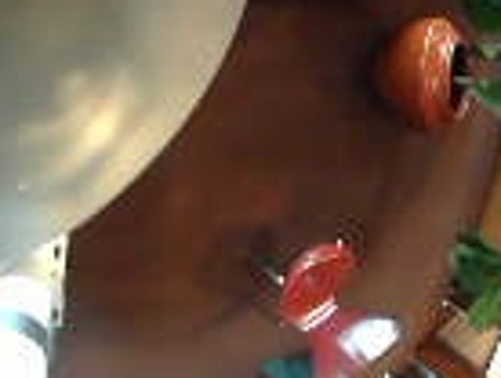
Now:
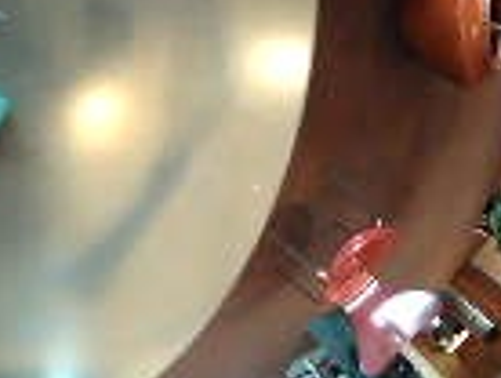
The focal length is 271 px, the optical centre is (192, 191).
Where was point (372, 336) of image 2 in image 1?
[328, 357]
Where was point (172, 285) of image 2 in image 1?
[159, 78]
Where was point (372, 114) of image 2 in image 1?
[341, 156]
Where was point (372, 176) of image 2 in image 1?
[338, 216]
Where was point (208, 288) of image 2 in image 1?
[179, 95]
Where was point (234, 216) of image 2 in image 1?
[200, 48]
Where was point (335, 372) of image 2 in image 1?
out of view
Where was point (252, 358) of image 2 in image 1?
out of view
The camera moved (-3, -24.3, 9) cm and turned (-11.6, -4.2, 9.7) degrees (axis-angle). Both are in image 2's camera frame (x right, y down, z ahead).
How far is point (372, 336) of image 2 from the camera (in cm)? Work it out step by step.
Same point in image 1: (328, 357)
Lens distortion: too large to triangulate
Estimated depth ≈ 97.7 cm
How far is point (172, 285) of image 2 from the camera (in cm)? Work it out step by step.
Same point in image 1: (159, 78)
Lens distortion: too large to triangulate
Estimated depth ≈ 17.7 cm
